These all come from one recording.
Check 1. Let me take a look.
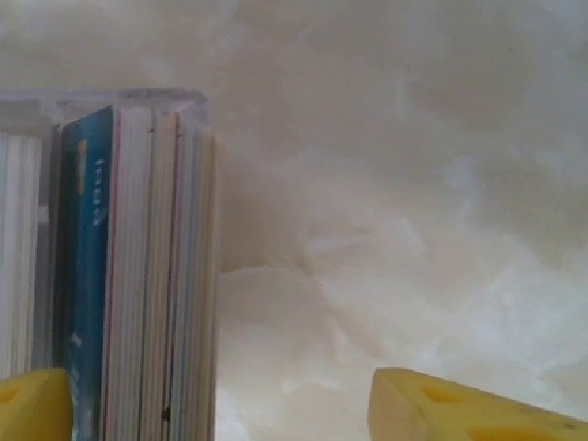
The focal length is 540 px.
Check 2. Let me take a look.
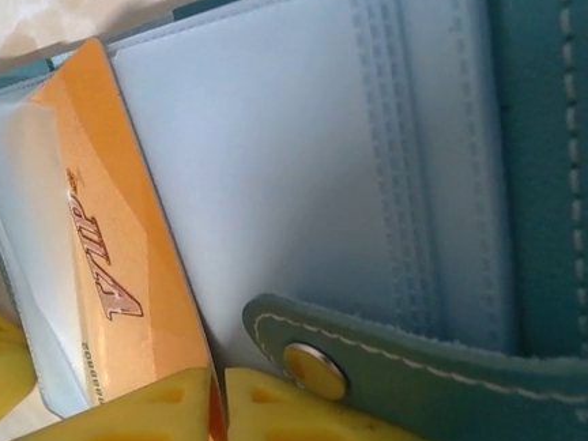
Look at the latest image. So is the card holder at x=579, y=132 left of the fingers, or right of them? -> right
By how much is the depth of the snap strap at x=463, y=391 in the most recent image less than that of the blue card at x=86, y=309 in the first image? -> 43mm
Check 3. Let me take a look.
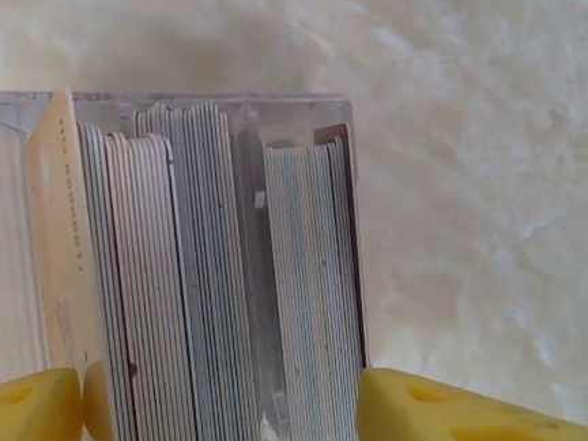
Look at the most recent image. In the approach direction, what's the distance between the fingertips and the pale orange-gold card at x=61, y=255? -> approximately 24mm
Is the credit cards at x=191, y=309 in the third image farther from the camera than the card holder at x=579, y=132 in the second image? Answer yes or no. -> yes
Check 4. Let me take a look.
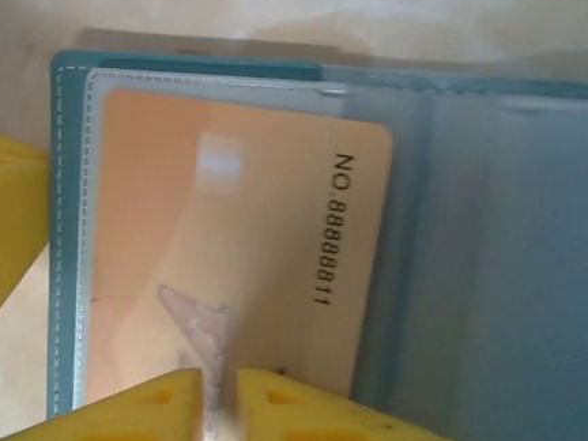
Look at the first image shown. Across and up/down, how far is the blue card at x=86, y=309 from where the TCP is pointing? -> left: 25mm, then up: 9mm
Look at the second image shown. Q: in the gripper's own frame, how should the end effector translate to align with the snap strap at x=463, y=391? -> right: 26mm, then up: 28mm
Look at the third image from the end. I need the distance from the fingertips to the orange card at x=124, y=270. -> approximately 31mm
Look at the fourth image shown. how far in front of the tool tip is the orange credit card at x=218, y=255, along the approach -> approximately 11mm
